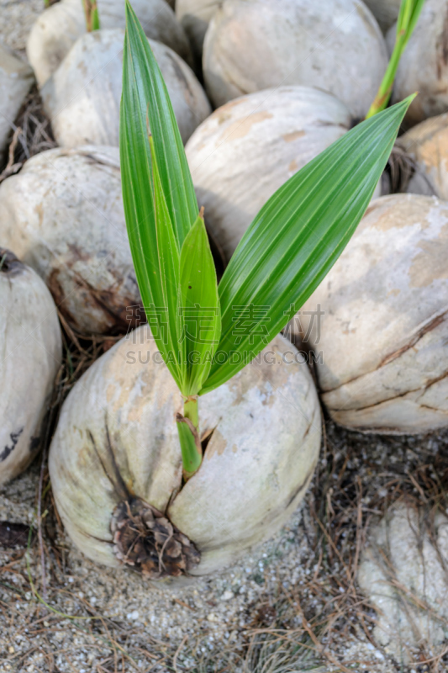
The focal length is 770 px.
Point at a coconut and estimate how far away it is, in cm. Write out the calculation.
Pixel: (148, 459)
Edges: (55, 492), (319, 426)
Span in the image = √((319 - 55)² + (492 - 426)²) = 272 px
True span ≈ 21.0 cm
Distance from the camera = focal length · true span / span in the image = 770 · 21.0 / 272 = 59.4 cm
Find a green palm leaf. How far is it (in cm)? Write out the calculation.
Pixel: (299, 240)
Edges: (201, 394), (413, 96)
Span in the image = √((413 - 201)² + (394 - 96)²) = 366 px
True span ≈ 23.6 cm
Distance from the camera = focal length · true span / span in the image = 770 · 23.6 / 366 = 49.7 cm
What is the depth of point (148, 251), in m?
0.490
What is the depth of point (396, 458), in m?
0.734
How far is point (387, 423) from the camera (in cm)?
66.7
